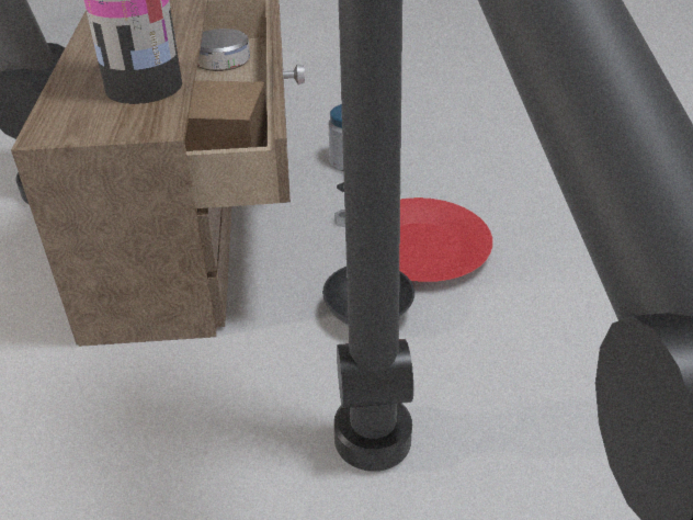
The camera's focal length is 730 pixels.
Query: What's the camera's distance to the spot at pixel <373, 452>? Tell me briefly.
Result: 735 millimeters, roughly.
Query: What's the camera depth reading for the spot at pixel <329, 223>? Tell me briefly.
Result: Depth: 1099 millimeters.
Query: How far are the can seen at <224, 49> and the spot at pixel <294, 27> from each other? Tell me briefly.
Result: roughly 701 millimeters
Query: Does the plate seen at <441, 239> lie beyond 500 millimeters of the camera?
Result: Yes.
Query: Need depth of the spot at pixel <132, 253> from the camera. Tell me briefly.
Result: 820 millimeters from the camera.
